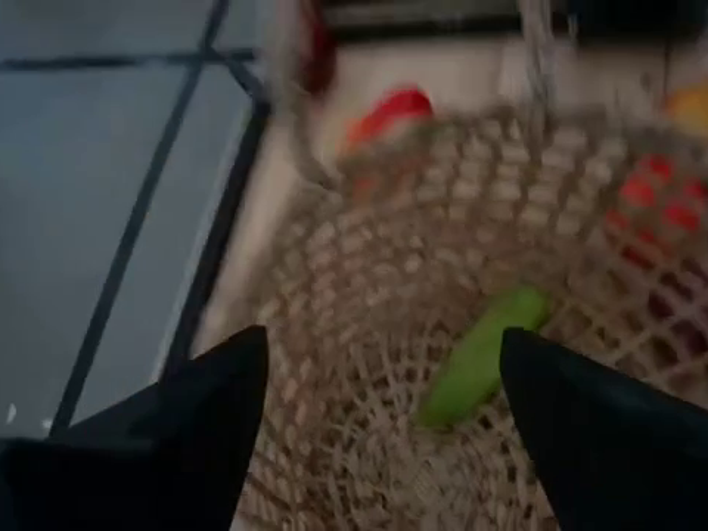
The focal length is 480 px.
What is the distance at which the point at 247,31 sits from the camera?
174.7cm

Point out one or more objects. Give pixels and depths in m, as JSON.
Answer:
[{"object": "green cucumber", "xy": [480, 357], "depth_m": 0.335}]

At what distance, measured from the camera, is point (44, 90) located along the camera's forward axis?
201.3 centimetres

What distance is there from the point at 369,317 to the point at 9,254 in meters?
1.85

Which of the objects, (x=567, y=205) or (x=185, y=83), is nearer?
(x=567, y=205)

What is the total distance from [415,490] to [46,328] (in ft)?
5.32

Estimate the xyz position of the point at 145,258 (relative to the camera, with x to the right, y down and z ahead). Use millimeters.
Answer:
(-679, -21, 1545)

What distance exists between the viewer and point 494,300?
0.36 meters

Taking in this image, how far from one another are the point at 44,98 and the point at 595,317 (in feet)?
7.67

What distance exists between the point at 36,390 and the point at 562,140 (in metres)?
1.74

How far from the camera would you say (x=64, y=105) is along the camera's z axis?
1.94 meters

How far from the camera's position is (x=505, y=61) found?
1.581ft

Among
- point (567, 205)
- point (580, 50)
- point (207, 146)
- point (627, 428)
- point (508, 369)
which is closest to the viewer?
point (627, 428)

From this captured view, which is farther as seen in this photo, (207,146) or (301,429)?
(207,146)

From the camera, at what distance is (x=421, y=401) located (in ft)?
1.19

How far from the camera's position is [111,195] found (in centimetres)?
169.0

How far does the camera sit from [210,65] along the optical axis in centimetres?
176.1

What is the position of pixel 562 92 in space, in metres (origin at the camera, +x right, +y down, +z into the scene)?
(0.186, -0.154, 0.426)
